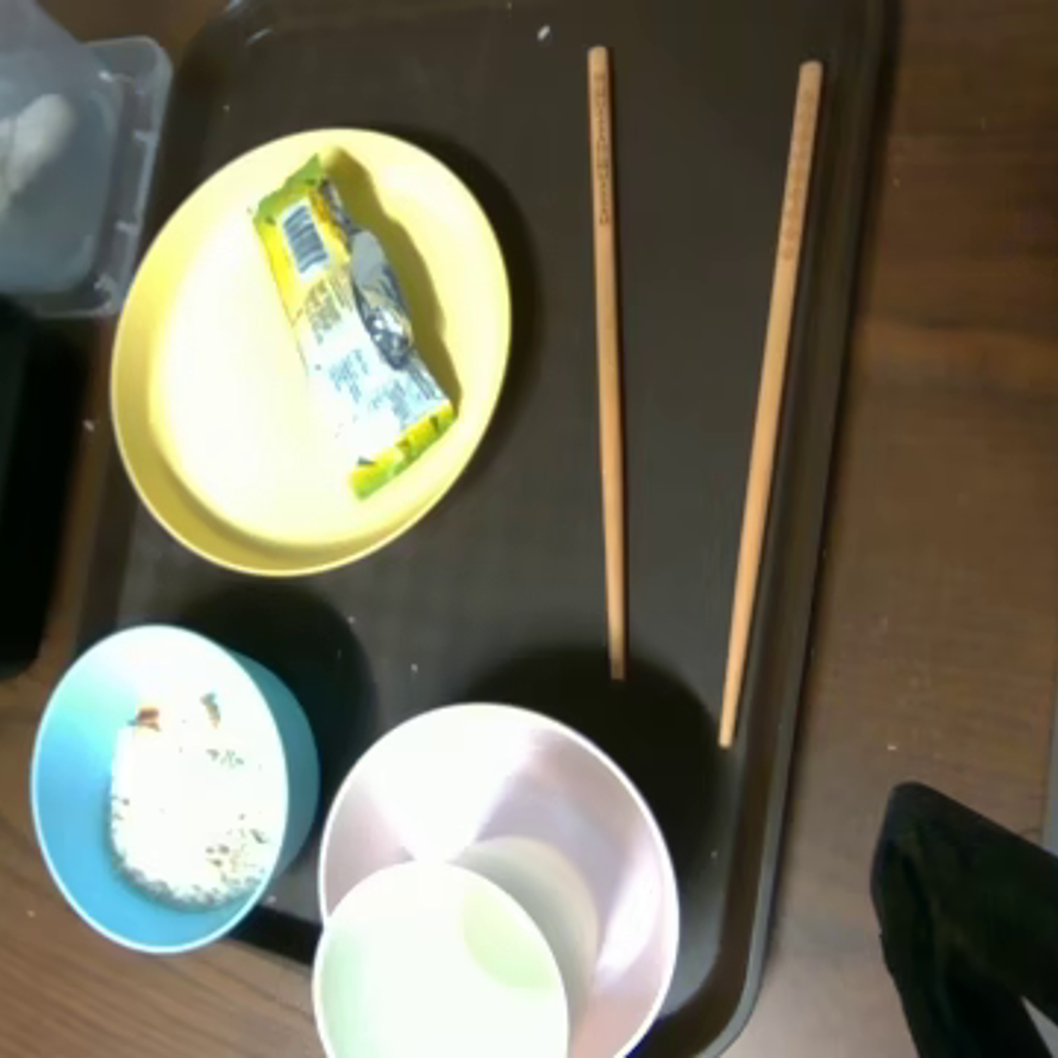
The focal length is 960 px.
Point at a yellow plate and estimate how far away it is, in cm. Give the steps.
Location: (230, 456)
Edges: (239, 567), (383, 135)
Size in the image = sqrt((383 - 239)**2 + (567 - 135)**2) = 455 px
Actual size ~ 18.4 cm
Distance from the camera = focal length * actual size / size in the image = 960 * 18.4 / 455 = 38.8 cm
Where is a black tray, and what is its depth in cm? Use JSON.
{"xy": [459, 618], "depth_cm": 36.4}
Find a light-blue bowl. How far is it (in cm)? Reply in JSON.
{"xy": [154, 665], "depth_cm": 39.9}
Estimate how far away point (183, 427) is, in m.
0.424
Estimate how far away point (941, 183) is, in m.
0.316
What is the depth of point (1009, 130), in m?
0.310
